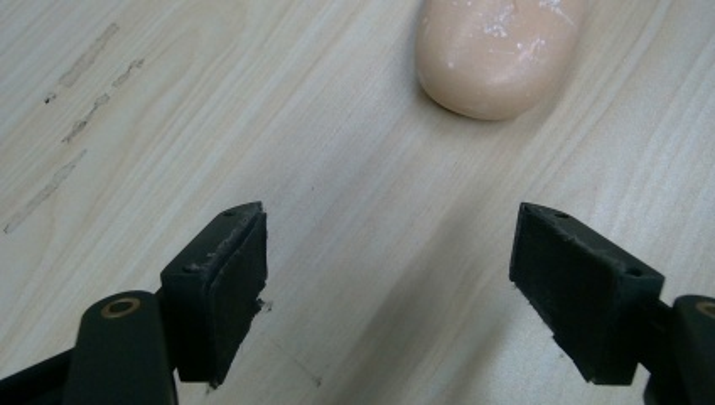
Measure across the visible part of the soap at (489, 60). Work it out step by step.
Real size: about 5.4 cm
Opposite edges: (415, 60), (569, 60)
Size in pixels = 569 - 415 = 154 px
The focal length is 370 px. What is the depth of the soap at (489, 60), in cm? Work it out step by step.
Distance from the camera = focal length * real size / size in pixels = 370 * 5.4 / 154 = 13.0 cm
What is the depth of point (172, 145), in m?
0.16
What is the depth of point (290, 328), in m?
0.14
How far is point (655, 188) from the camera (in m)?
0.13
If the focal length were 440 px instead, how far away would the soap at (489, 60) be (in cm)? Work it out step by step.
Distance from the camera = focal length * real size / size in pixels = 440 * 5.4 / 154 = 15.4 cm
